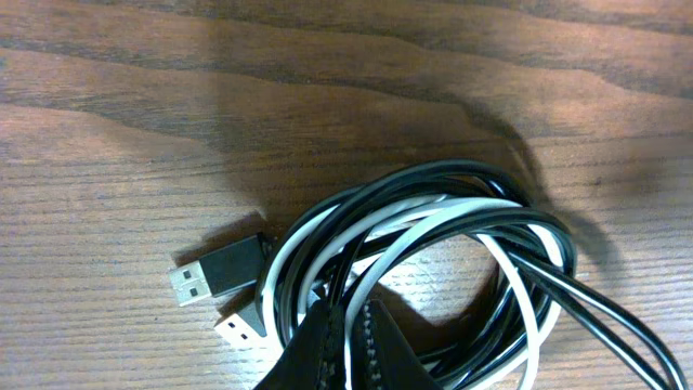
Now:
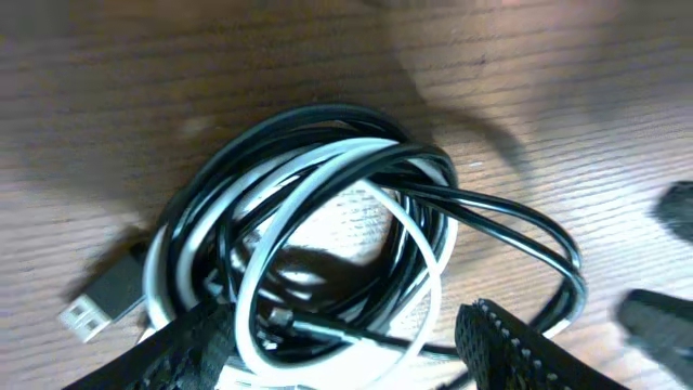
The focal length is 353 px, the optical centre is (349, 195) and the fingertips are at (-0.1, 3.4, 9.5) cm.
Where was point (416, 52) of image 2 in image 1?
[536, 172]
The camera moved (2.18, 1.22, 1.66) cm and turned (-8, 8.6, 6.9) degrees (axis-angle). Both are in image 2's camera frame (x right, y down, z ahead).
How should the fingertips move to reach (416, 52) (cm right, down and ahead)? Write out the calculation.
Same point in image 1: (536, 172)
Lens distortion: small
With the camera's turn undone = (536, 172) rotated by (8, -8.6, -6.9) degrees = (469, 106)
Disparity in y = 106 - 52 = 54 px
Pixels from centre = 106 - 195 = -89 px
Depth = (focal length * move down - pixels from centre * move ahead) / disparity = (353 * 1.22 - (-89) * 1.66) / 54 = (430.66 - (-147.74)) / 54 = 578.4 / 54 = 10.7 cm
Right of the camera = (x - centre x) * depth / focal length = (416 - 349) * 10.7 / 353 = 2.0 cm
Down from the camera = (y - centre y) * depth / focal length = (52 - 195) * 10.7 / 353 = -4.3 cm
From the fingertips = (right, down, depth) - fingertips = (2.0, -4.3, 10.7) - (-0.1, 3.4, 9.5) = (2.1, -7.7, 1.2) cm
Between the fingers? no
